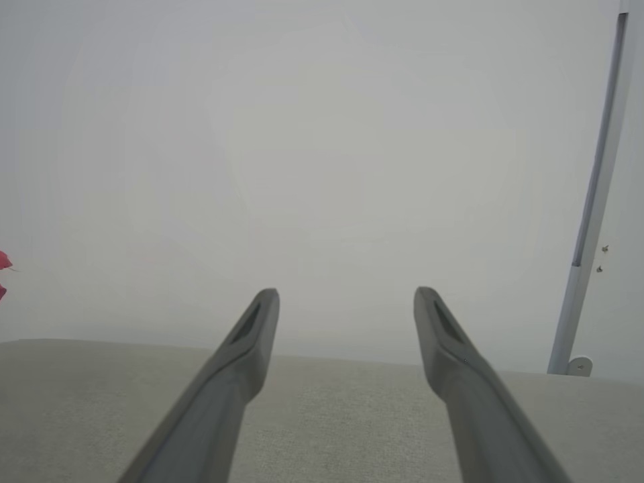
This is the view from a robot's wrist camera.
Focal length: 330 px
> Depth to the spot at pixel column 169, row 75, please. A rough figure will do. Spell it out.
Twenty inches.
> Work out how far the spot at pixel column 26, row 206 is from the camera's viewpoint. A rough figure will do. Spell it out.
Twenty-five inches.
> Need depth of the spot at pixel column 479, row 77 from the camera. A rough figure will do. Spell it out.
Eighteen inches.
> How far does the camera sit from the spot at pixel column 306, row 75? A rough figure will do. Spell it out.
Nineteen inches.
> Quick check: how far is the spot at pixel column 306, row 75 from the spot at pixel column 169, row 75? A rough figure will do. Spell it out.
Nine inches.
> In this picture, how far from the camera is the spot at pixel column 581, row 23? A rough figure will do. Spell it out.
Sixteen inches.
